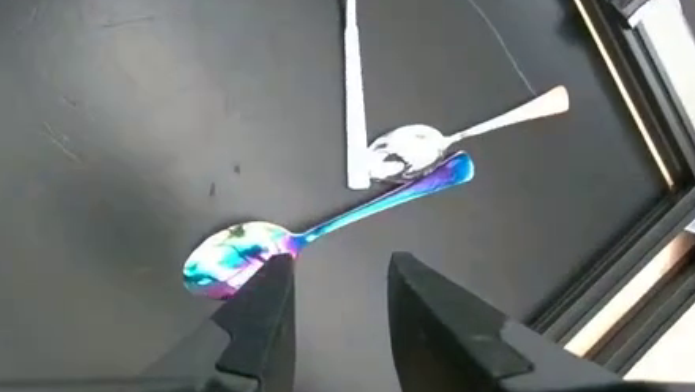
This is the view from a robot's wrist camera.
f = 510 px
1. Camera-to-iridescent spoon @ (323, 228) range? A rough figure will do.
I'd estimate 32 cm.
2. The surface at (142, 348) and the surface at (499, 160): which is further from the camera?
It would be the surface at (499, 160).
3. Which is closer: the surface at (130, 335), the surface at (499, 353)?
Closer: the surface at (499, 353)
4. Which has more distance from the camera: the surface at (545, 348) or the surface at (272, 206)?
the surface at (272, 206)
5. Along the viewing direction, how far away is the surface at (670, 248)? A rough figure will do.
Maybe 42 cm.
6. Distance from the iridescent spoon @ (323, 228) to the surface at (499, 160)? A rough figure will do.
That's roughly 14 cm.
